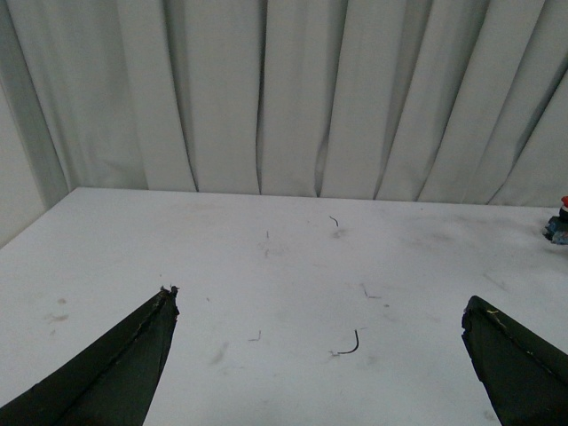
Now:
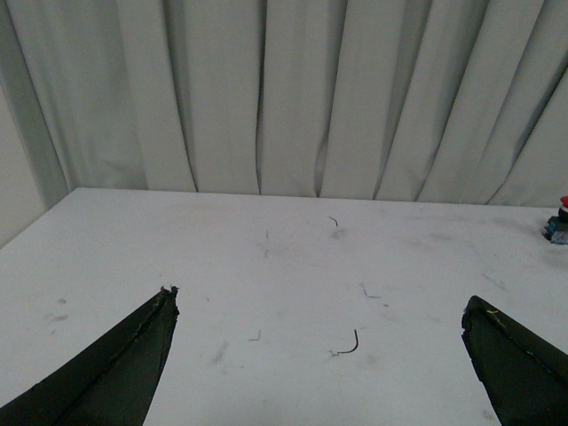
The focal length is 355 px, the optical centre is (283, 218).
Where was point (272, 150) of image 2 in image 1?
[273, 150]
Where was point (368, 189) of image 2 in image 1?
[369, 189]
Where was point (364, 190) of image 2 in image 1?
[364, 190]
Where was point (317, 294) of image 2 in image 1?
[317, 294]
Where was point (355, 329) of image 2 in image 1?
[355, 330]
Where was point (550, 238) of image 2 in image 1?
[551, 238]
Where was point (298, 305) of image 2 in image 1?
[299, 305]
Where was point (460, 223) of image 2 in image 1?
[460, 223]
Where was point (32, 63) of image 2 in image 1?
[32, 62]
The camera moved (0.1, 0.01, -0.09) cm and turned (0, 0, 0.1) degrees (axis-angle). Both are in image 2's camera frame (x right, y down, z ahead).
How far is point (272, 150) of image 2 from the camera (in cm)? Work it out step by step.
Match in image 1: (273, 150)
Lens distortion: small
Without the rotation = (273, 150) rotated by (0, 0, -0.1) degrees = (273, 150)
Disparity in x = 273 - 272 = 1 px, too small to triangulate
Estimated depth: about 64.1 cm
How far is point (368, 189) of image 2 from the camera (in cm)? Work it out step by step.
Match in image 1: (369, 189)
Lens distortion: small
Without the rotation = (369, 189) rotated by (0, 0, -0.1) degrees = (369, 189)
Disparity in x = 369 - 368 = 1 px, too small to triangulate
Estimated depth: about 68.3 cm
